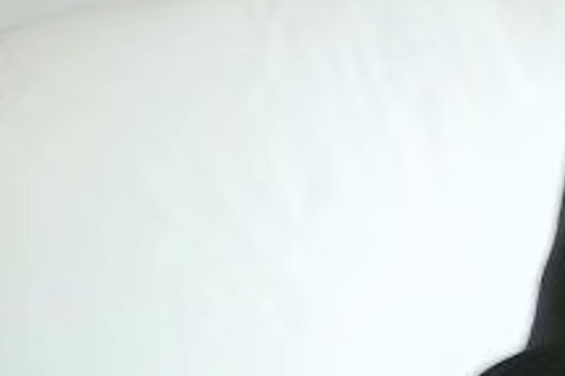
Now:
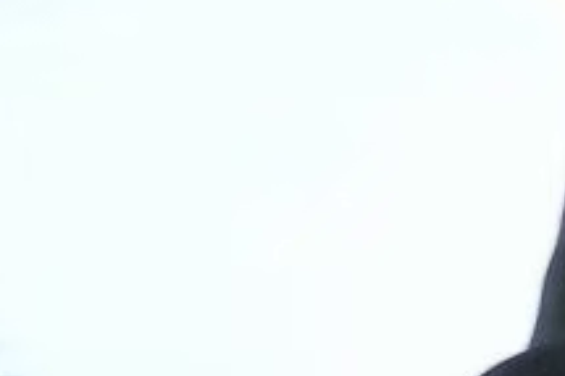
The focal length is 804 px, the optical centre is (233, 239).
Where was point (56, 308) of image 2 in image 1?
[320, 272]
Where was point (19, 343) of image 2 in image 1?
[297, 286]
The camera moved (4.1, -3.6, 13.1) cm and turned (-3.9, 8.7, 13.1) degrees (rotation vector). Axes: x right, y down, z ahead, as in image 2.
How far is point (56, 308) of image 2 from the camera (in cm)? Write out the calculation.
Match in image 1: (320, 272)
Lens distortion: small
With the camera's turn undone = (320, 272) rotated by (3.9, -8.7, -13.1) degrees = (198, 211)
Parallax in x = 198 - 56 = 142 px
Pixels from centre = 198 - 233 = -35 px
Depth = (focal length · move right - pixels from centre · move ahead) / parallax = (804 · 4.1 - (-35) · 13.1) / 142 = (3296.4 - (-458.5)) / 142 = 3754.9 / 142 = 26.4 cm
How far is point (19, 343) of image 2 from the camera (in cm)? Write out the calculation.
Match in image 1: (297, 286)
Lens distortion: small
With the camera's turn undone = (297, 286) rotated by (3.9, -8.7, -13.1) degrees = (178, 230)
Parallax in x = 178 - 19 = 159 px
Pixels from centre = 178 - 233 = -55 px
Depth = (focal length · move right - pixels from centre · move ahead) / parallax = (804 · 4.1 - (-55) · 13.1) / 159 = (3296.4 - (-720.5)) / 159 = 4016.9 / 159 = 25.3 cm
